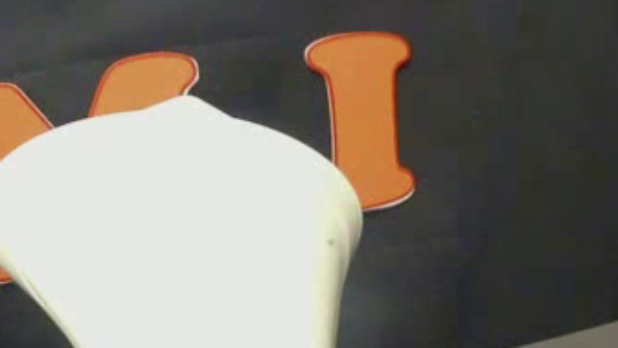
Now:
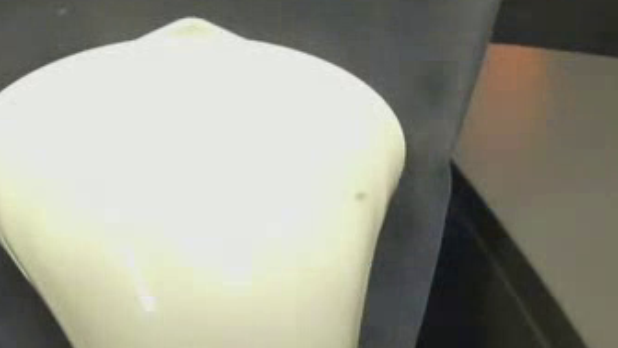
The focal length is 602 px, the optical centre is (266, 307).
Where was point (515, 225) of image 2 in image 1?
out of view
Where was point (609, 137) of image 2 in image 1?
out of view
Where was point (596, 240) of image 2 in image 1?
out of view
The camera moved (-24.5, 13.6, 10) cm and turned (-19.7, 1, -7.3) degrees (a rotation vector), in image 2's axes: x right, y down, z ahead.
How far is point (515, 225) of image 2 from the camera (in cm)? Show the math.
In image 1: out of view, so can't triangulate
Estimated depth: about 20.1 cm
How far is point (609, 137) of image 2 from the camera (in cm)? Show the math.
In image 1: out of view, so can't triangulate
Estimated depth: about 26.6 cm
